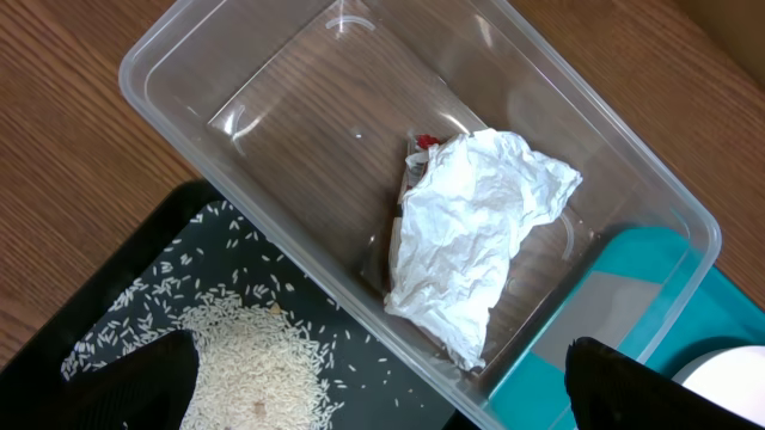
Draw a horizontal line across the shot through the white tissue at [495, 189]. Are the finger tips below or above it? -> below
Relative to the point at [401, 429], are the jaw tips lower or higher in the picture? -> higher
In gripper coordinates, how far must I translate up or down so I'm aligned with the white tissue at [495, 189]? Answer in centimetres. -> 3.2 down
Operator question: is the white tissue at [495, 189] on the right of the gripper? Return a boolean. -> true
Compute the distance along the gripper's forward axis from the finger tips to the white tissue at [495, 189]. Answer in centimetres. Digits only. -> 18.6
